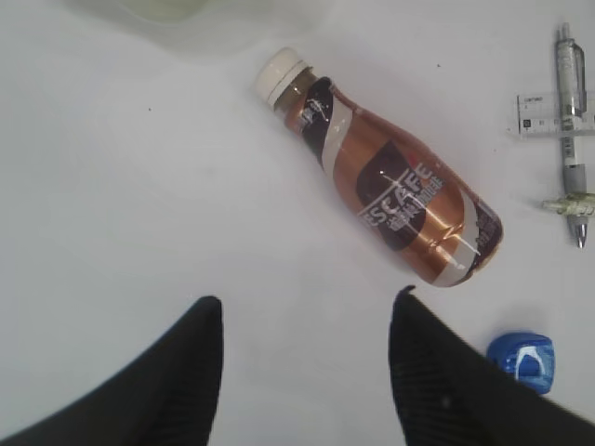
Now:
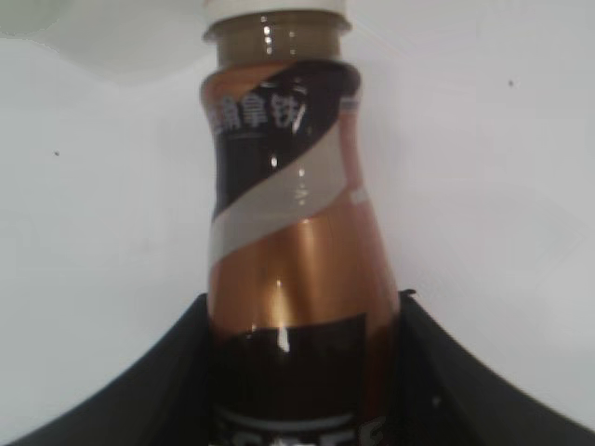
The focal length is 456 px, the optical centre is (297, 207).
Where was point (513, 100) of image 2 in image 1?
[438, 67]
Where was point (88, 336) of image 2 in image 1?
[174, 235]
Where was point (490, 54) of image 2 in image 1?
[423, 39]
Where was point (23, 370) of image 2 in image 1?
[125, 264]
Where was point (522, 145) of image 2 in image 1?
[445, 93]
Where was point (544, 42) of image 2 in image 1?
[453, 32]
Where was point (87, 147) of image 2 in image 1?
[170, 103]
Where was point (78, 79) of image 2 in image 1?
[163, 58]
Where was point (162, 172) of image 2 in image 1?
[222, 119]
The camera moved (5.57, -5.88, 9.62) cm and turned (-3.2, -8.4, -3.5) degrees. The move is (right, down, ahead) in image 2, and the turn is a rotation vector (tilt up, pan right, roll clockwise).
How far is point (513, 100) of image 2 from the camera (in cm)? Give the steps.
Same point in image 1: (438, 67)
Lens distortion: small
Without the rotation = (438, 67) rotated by (3.2, 8.4, 3.5) degrees = (529, 41)
Parallax in y = 41 − 100 = -59 px
Pixels from centre = 41 − 207 = -166 px
Depth = (focal length × move down − pixels from centre × move ahead) ÷ parallax = (456 × (-5.88) − (-166) × 9.62) ÷ (-59) = (-2681.28 − (-1596.92)) ÷ (-59) = -1084.36 ÷ (-59) = 18.4 cm
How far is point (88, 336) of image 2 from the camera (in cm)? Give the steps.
Same point in image 1: (174, 235)
Lens distortion: small
Without the rotation = (174, 235) rotated by (3.2, 8.4, 3.5) degrees = (243, 204)
Parallax in x = 243 − 88 = 155 px
Pixels from centre = 243 − 297 = -54 px
Depth = (focal length × move right − pixels from centre × move ahead) ÷ parallax = (456 × 5.57 − (-54) × 9.62) ÷ 155 = (2539.92 − (-519.48)) ÷ 155 = 3059.4 ÷ 155 = 19.7 cm
